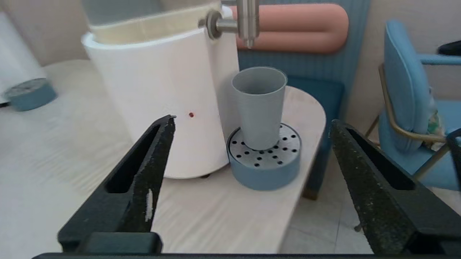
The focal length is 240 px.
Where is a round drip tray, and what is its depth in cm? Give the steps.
Position in the image: (264, 168)
Edge pixels: (230, 161), (299, 154)
Span in pixels = sqrt((299 - 230)^2 + (161 - 154)^2) = 69 px
True span: about 11.1 cm
Distance from the camera = focal length * true span / span in pixels = 240 * 11.1 / 69 = 38.6 cm
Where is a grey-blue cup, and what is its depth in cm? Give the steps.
Position in the image: (260, 81)
Edge pixels: (250, 147), (261, 67)
Span in pixels = sqrt((261 - 250)^2 + (147 - 67)^2) = 81 px
True span: about 12.9 cm
Distance from the camera = focal length * true span / span in pixels = 240 * 12.9 / 81 = 38.2 cm
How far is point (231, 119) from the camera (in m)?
0.396
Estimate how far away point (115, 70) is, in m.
0.304
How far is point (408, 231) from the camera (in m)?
0.069
